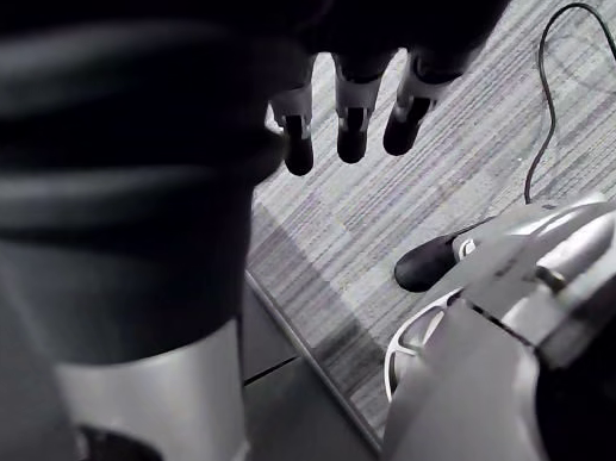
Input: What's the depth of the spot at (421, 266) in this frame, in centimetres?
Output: 53.8 cm
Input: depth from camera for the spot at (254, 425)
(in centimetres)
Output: 27.9 cm
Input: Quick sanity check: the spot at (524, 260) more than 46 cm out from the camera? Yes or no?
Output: no
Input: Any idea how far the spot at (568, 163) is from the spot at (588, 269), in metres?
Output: 0.518 m
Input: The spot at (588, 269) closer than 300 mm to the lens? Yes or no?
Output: yes
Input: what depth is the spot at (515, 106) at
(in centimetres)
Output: 57.2 cm
